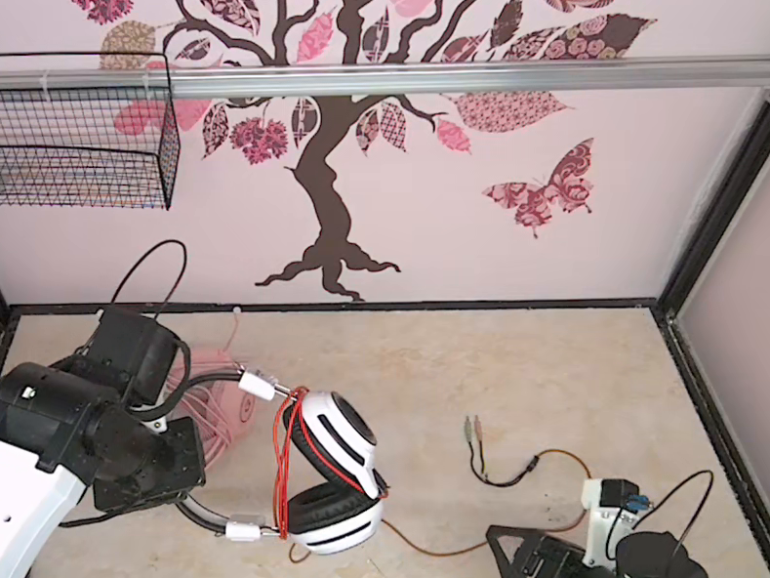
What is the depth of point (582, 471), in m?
1.028
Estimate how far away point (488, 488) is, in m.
1.007
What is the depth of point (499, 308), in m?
1.261
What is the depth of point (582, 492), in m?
0.731
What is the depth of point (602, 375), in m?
1.144
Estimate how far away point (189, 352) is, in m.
0.588
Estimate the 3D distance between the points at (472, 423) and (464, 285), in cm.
29.5
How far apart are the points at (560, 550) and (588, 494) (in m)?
0.074
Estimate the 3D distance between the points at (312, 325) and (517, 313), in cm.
35.9
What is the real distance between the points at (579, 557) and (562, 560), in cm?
2.2
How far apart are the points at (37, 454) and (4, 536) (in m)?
0.053
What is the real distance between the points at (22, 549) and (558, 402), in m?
0.889
